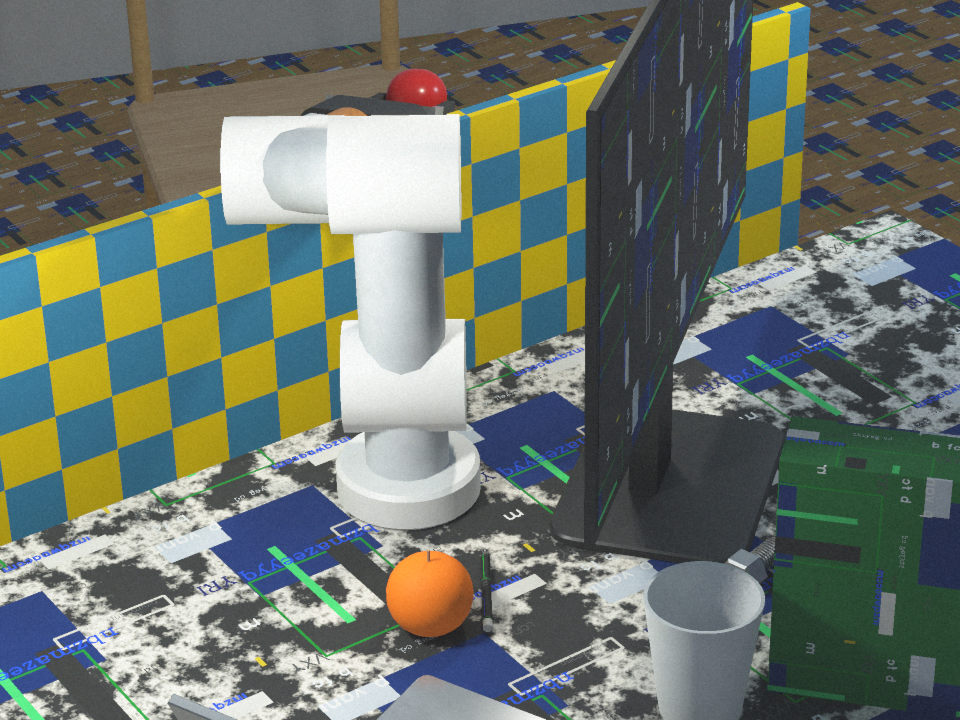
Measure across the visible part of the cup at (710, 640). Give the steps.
Actual size ≈ 7.9 cm
Endpoints: (649, 640), (756, 640)
Apparent size = 756 − 649 = 107 px
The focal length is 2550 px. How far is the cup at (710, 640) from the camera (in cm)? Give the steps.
Distance from the camera = focal length × actual size / apparent size = 2550 × 7.9 / 107 = 188.3 cm
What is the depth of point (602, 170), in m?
1.76
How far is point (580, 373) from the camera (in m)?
2.38
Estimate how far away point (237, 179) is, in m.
2.18
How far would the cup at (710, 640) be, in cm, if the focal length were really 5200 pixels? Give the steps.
Distance from the camera = focal length × actual size / apparent size = 5200 × 7.9 / 107 = 383.9 cm
